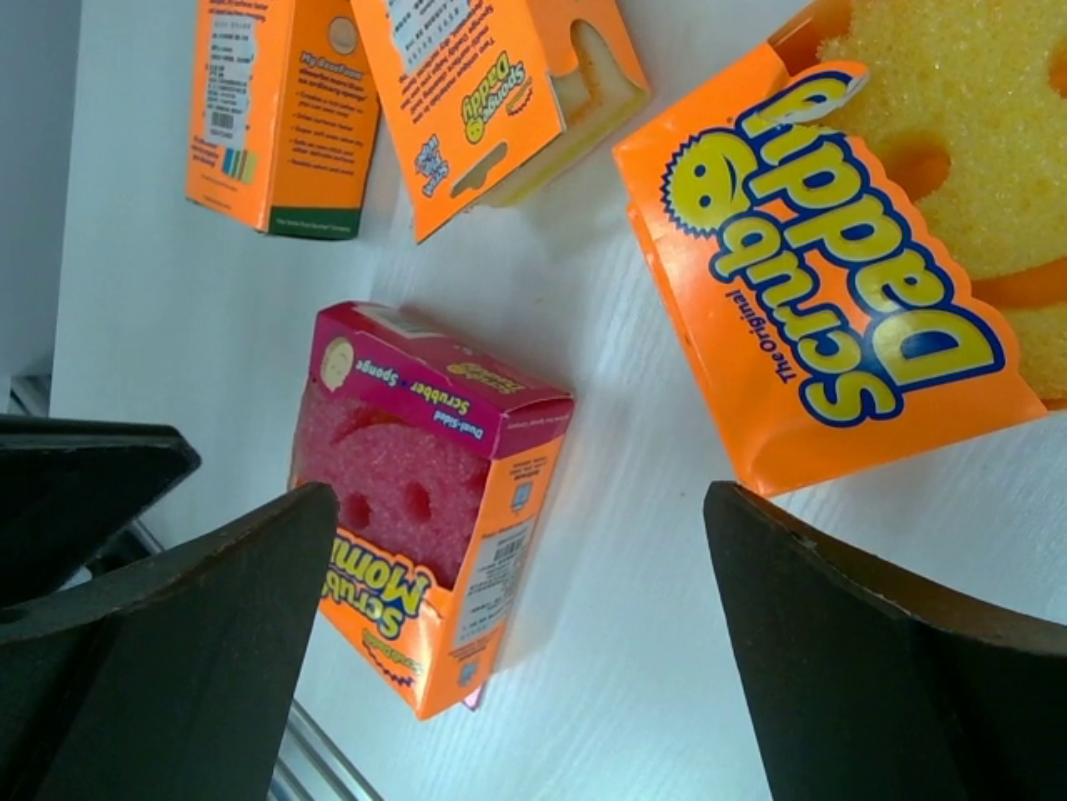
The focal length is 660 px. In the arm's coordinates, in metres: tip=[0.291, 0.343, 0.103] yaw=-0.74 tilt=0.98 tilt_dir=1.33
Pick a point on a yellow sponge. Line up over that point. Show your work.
Yellow sponge: pixel (834, 284)
Going straight down, the gripper lands at: (669, 455)
Error right in the image: about 0.057 m
Error up in the image: about 0.048 m
Image right, in the arm's axes = (cos(yaw), sin(yaw)) = (cos(-0.74), sin(-0.74)) = (0.738, -0.674)
Image up, in the arm's axes = (-sin(yaw), cos(yaw)) = (0.674, 0.738)
Move = error right * image right + error up * image up = 0.057 * (0.738, -0.674) + 0.048 * (0.674, 0.738) = (0.074, -0.003) m
Goal = tip + move = (0.291, 0.343) + (0.074, -0.003) = (0.365, 0.340) m
Length of the move = sqrt(0.074^2 + (-0.003)^2) = 0.074 m
Lined up already (within 0.02 m)? 0.074 >= 0.02, so no
